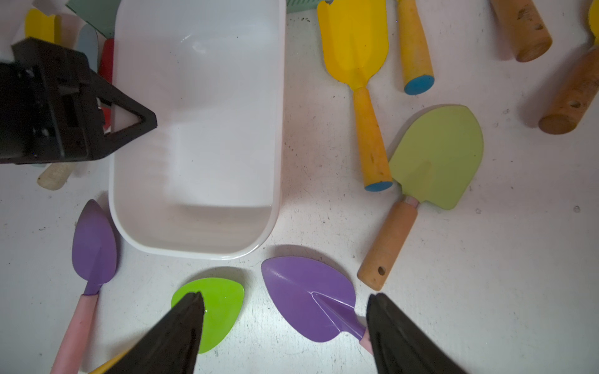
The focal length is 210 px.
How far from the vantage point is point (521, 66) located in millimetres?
213

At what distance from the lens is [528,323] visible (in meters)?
0.191

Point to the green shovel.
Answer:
(210,310)

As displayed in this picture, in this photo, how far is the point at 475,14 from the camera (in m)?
0.227

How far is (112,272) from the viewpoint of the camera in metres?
0.265

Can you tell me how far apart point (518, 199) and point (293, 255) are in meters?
0.227

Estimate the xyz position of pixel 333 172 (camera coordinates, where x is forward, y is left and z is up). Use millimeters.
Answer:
(235, -50, 14)

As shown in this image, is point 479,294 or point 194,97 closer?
point 479,294

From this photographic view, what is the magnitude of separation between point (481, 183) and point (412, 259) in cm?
9.9

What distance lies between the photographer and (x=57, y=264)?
0.287 meters

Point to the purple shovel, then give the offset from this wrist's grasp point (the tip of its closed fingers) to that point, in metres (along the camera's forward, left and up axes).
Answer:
(307, 297), offset (0.126, -0.019, -0.059)

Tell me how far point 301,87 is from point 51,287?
417 millimetres

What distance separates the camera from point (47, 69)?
12.8 centimetres

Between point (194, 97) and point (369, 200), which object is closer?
point (369, 200)

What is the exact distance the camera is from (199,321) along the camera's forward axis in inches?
3.73

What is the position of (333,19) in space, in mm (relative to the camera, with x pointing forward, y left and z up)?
(242, -51, 180)

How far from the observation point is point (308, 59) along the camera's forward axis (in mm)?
254

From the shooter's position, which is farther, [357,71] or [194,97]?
[194,97]

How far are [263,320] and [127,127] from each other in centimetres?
23.5
